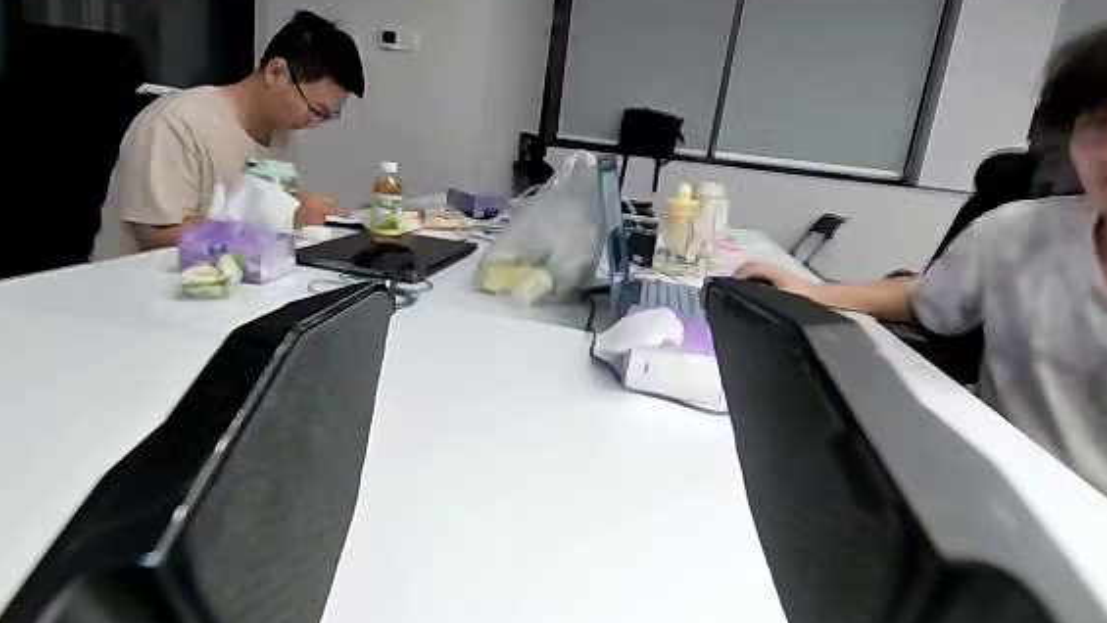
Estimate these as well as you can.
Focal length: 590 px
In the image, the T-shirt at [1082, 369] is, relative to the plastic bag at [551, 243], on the right.
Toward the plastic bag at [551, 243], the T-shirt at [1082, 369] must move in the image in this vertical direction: up.
